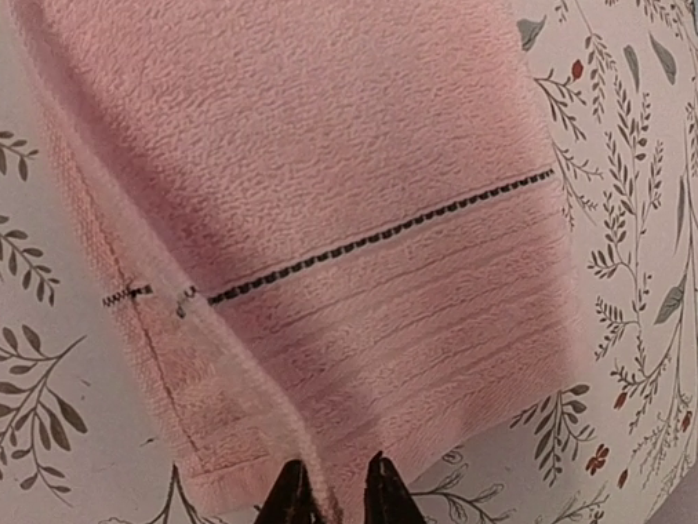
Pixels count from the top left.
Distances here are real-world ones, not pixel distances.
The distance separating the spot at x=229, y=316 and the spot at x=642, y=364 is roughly 20.2 cm.
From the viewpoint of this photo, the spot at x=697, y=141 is 21.4 cm away.
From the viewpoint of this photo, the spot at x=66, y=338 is 10.3 cm away.
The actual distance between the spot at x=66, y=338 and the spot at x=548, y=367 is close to 16.1 cm.
